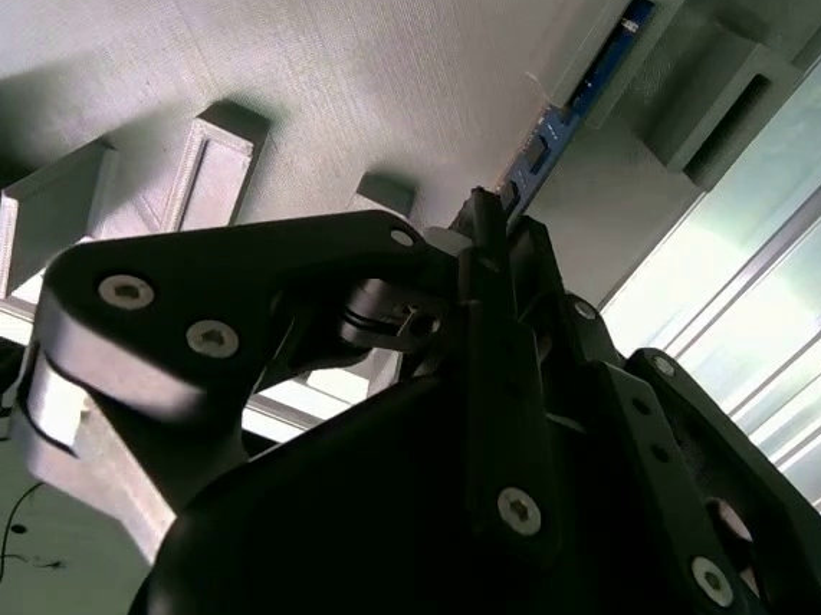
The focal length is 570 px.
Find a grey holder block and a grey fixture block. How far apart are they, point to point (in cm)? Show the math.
Grey holder block: pixel (739, 85), depth ~ 13.5 cm
Grey fixture block: pixel (227, 134), depth ~ 15.4 cm
Difference across the image ~ 13.0 cm
Depth difference = 15.4 - 13.5 = 1.9 cm
Straight-line distance = sqrt(difference across the image**2 + depth difference**2) = sqrt(13.0**2 + 1.9**2) = 13.1 cm
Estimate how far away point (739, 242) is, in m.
0.191
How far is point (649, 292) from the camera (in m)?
0.201
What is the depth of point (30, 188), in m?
0.140
